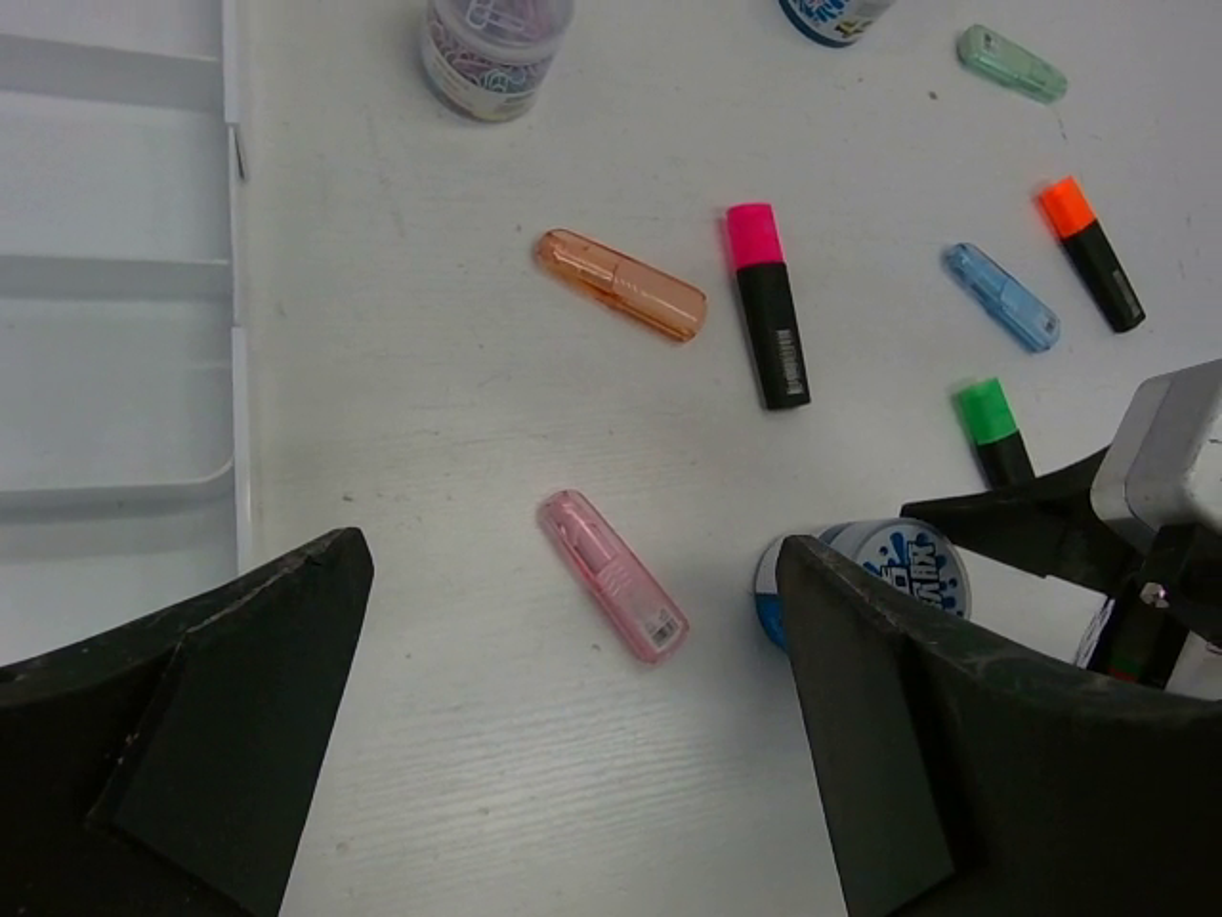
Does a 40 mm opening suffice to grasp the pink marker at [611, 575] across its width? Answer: yes
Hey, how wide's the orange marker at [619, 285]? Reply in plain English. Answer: I'd say 25 mm.
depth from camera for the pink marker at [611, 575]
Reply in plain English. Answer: It's about 320 mm away.
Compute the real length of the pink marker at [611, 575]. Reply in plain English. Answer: Somewhere around 85 mm.
